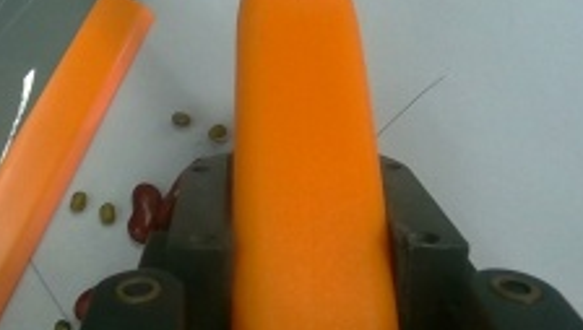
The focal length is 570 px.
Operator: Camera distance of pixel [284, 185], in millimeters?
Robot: The camera is 88 mm from pixel [284, 185].
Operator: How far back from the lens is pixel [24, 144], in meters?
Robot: 0.144 m or so.
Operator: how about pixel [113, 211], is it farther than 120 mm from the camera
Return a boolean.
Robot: True
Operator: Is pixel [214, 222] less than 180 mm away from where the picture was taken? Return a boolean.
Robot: True
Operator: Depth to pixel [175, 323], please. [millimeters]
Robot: That's 64 mm.
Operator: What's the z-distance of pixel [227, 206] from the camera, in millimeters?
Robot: The depth is 90 mm.
